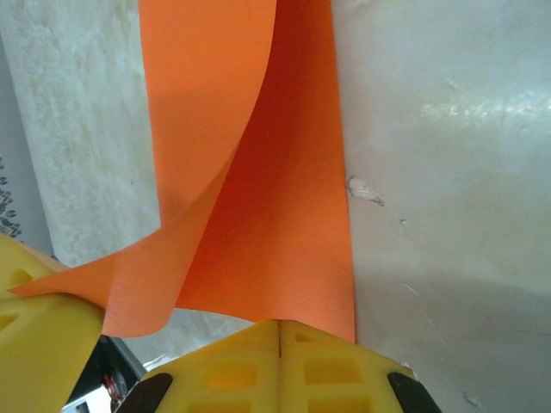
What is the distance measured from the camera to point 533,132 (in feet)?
0.20

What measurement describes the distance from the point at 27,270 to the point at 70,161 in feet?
1.00

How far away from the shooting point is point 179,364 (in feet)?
0.22

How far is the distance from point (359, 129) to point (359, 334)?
62 mm

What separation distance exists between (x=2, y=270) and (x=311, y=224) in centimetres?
8.5

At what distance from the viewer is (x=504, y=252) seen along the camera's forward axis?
7.0 cm

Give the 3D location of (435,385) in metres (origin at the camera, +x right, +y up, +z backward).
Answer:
(0.043, -0.047, -0.089)

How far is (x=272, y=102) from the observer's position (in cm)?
10.9

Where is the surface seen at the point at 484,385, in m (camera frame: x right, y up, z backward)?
(0.050, -0.042, -0.080)

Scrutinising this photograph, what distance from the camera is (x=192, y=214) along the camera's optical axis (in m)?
0.10

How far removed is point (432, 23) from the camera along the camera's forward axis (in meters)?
0.07

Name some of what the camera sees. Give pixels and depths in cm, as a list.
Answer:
- sheet [207,112]: 13.8 cm

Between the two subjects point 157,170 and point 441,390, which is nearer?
point 441,390

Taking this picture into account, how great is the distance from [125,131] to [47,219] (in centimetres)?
45.2

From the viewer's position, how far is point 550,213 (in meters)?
0.06

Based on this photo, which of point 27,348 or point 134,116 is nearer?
point 27,348

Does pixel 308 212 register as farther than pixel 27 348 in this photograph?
Yes

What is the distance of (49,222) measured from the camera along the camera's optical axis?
549mm
